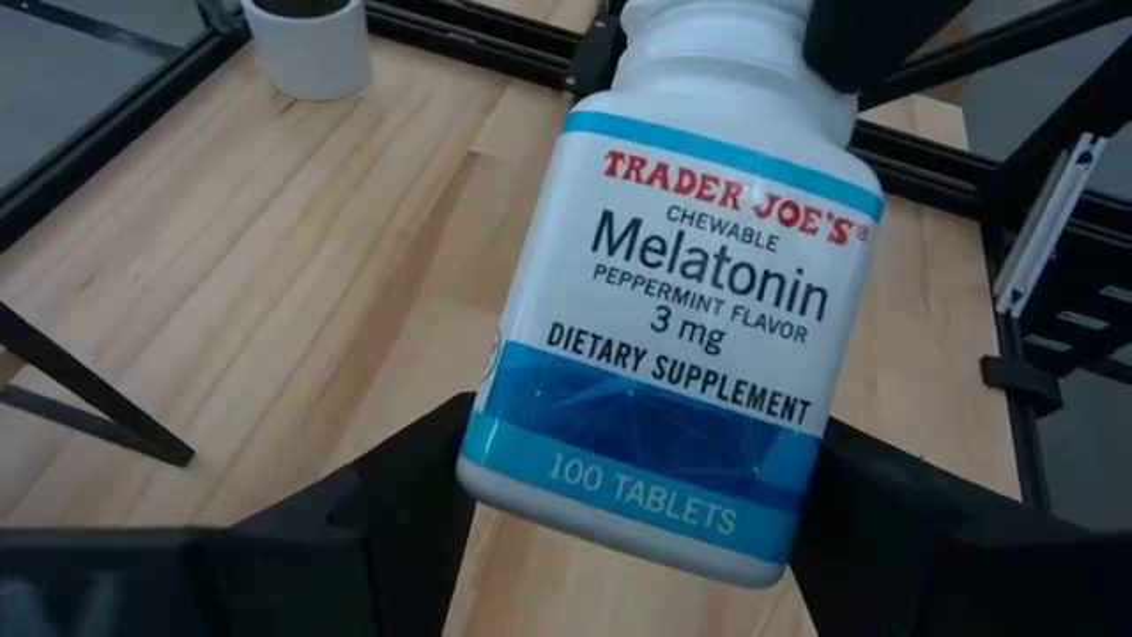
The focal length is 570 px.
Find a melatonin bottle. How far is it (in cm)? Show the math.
Pixel: (642, 441)
Edges: (533, 223), (854, 317)
Size in the image = √((854 − 533)² + (317 − 223)²) = 334 px
Real size ≈ 4.6 cm
Distance = focal length × real size ÷ size in the image = 570 × 4.6 ÷ 334 = 7.9 cm
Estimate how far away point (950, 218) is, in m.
0.55
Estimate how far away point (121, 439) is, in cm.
33.6
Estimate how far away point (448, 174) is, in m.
0.49
